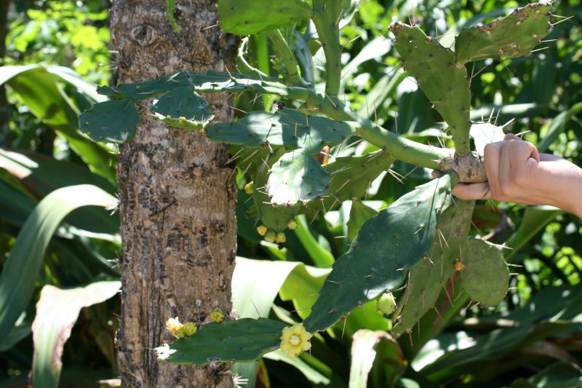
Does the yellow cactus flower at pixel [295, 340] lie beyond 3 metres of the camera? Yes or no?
No.
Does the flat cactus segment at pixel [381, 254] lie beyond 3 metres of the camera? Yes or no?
No.
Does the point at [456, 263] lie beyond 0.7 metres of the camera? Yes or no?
Yes.
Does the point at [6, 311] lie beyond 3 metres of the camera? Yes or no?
No.
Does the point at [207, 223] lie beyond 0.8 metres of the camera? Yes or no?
Yes.
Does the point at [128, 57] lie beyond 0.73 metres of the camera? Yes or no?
Yes.
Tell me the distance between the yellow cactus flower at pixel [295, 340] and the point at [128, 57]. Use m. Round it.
~0.5 metres.
